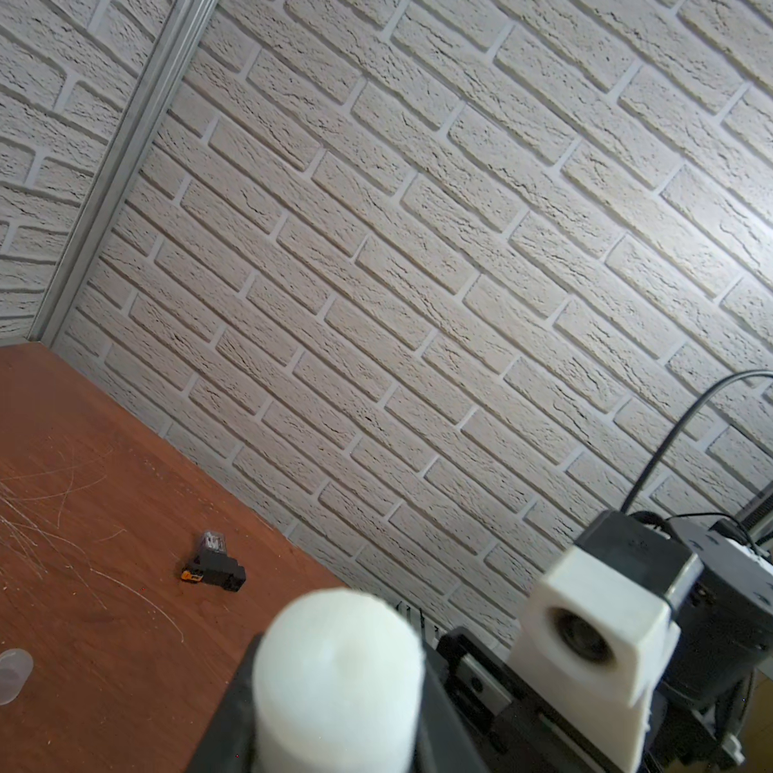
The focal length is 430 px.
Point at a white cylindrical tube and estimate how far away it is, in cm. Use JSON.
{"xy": [338, 658], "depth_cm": 6.1}
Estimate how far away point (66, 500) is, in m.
0.485
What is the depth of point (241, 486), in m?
0.740
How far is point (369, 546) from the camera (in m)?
0.733
